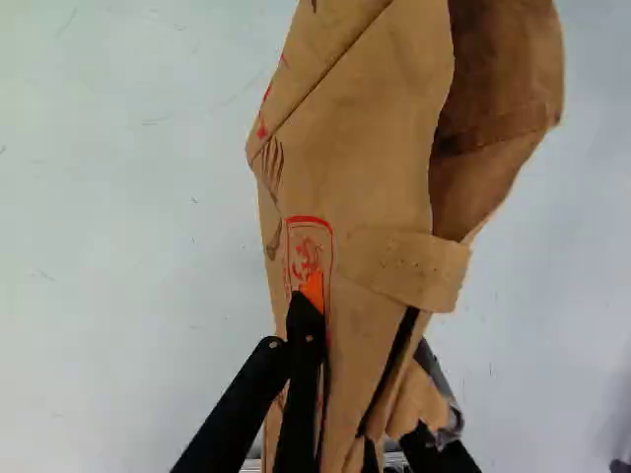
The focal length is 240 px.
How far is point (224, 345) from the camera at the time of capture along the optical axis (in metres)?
0.580

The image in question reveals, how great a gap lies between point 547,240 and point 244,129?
2.619 feet

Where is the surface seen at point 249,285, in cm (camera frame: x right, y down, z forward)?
(-17.9, 9.3, 56.7)

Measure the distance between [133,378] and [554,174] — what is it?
1.173 m

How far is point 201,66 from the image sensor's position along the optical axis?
0.505 meters

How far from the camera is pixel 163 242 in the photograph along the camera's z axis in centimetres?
54.4

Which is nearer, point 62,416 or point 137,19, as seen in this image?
point 137,19

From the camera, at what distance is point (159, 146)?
519 millimetres

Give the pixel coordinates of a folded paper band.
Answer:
(415, 270)

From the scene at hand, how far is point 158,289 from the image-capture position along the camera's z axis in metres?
0.556

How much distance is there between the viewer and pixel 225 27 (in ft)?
1.632

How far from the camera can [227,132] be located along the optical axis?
52.4 centimetres

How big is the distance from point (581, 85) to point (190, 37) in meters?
0.932

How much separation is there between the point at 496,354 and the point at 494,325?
8.2 centimetres

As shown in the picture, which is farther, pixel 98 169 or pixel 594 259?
pixel 594 259

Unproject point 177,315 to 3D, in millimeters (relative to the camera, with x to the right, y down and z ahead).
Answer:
(-354, 167, 566)

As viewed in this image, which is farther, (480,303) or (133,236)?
(480,303)

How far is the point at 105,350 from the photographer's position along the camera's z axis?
56.7 centimetres
